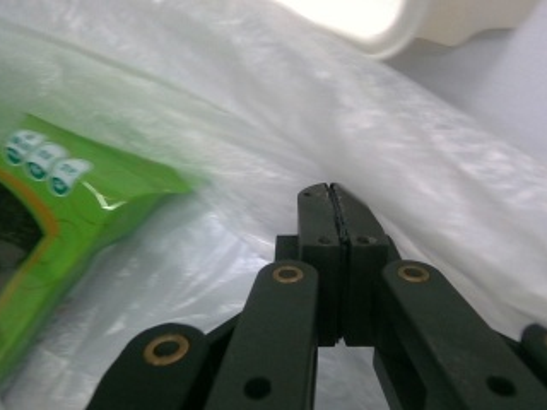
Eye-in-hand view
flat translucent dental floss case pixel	Not in frame.
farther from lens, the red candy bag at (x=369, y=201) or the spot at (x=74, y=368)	Not visible.
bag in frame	Yes.
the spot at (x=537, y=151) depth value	10.4 centimetres.
